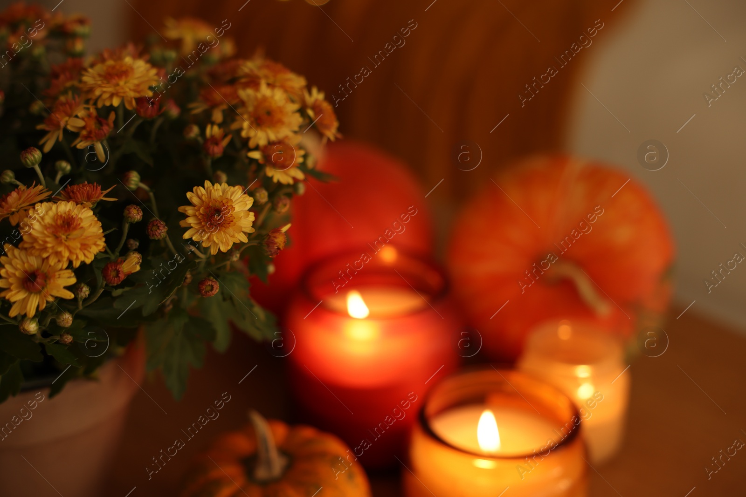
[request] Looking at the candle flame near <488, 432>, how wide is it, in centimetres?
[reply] About 1.2 centimetres.
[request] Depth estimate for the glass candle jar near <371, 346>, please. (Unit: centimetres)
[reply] About 51.0 centimetres.
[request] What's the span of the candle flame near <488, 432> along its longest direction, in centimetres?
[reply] About 2.3 centimetres.
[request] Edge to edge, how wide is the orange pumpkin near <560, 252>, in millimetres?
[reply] About 151 millimetres.
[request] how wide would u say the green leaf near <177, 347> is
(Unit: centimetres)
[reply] About 2.9 centimetres.
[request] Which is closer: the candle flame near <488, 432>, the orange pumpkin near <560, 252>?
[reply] The candle flame.
